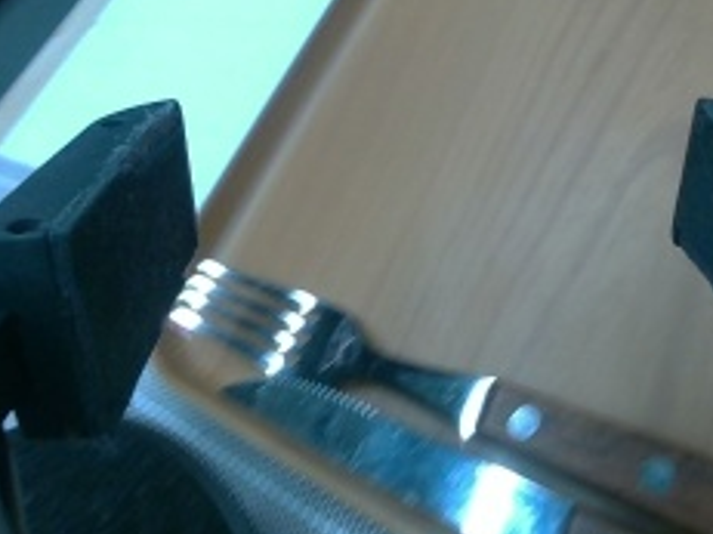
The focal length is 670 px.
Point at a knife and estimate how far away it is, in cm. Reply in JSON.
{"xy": [507, 517], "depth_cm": 13.7}
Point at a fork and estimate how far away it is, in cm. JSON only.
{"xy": [297, 334], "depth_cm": 19.1}
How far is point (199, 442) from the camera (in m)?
0.188
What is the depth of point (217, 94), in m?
0.293
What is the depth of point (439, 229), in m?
0.189
